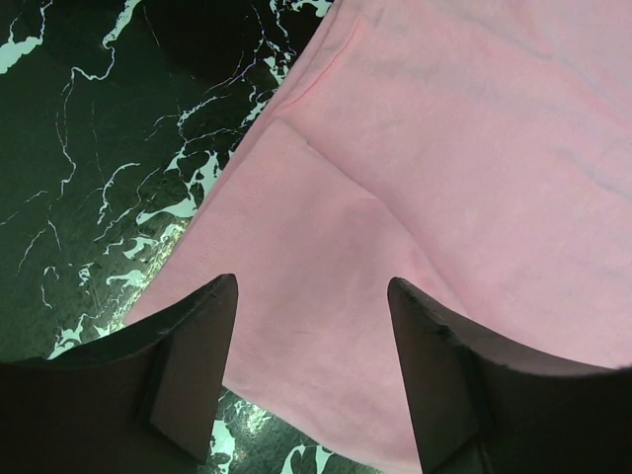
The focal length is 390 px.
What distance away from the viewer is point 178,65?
216 mm

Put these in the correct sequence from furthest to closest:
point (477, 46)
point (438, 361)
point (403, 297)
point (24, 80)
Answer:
point (477, 46)
point (24, 80)
point (403, 297)
point (438, 361)

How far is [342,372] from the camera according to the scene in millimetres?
227

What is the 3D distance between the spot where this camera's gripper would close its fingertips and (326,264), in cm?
7.9

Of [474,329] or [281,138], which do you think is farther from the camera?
[281,138]

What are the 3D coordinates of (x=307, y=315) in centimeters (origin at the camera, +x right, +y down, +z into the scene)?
(-0.6, 4.4, 22.5)

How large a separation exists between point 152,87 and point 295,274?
0.133 metres

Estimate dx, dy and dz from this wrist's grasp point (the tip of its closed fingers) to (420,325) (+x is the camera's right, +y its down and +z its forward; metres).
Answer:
(0.031, 0.005, -0.039)

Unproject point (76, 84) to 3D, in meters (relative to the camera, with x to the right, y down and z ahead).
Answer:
(-0.132, -0.086, 0.209)

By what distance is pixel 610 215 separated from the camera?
0.827 ft

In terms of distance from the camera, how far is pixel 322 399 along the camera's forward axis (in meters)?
0.226

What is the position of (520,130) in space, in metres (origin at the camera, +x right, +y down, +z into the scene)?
(0.130, -0.070, 0.244)

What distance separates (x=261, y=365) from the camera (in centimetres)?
22.2

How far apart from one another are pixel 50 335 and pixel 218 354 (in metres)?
0.140

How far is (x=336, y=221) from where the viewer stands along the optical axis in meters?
0.228

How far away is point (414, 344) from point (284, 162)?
0.460ft

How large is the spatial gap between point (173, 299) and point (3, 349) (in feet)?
0.301

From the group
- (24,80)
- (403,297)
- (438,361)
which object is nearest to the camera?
(438,361)

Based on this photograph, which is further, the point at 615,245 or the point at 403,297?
the point at 615,245

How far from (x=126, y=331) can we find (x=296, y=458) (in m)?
0.175

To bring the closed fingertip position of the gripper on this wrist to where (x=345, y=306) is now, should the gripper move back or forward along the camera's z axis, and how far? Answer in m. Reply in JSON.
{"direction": "forward", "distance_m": 0.079}

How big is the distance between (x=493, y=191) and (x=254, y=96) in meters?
0.157

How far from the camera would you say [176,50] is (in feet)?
0.708

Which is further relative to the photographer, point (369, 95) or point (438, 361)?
point (369, 95)

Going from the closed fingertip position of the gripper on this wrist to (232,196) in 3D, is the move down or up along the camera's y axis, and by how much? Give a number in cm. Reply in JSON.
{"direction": "up", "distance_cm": 4.5}

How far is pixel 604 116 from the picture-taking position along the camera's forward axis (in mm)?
252

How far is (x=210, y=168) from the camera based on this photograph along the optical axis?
219 millimetres
